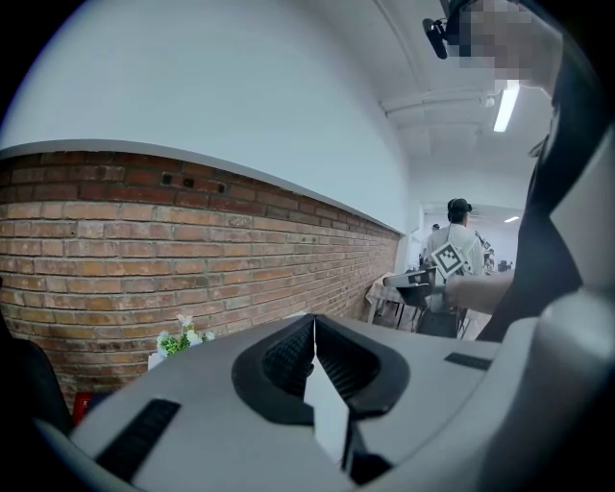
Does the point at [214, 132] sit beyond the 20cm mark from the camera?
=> yes
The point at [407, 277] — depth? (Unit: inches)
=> approx. 11.8in
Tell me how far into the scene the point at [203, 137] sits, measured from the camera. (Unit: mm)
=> approx. 295mm
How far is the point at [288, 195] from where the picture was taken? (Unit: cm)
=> approx. 70.0cm
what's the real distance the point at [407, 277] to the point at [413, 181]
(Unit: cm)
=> approx. 310.0cm
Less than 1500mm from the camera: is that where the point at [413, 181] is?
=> no
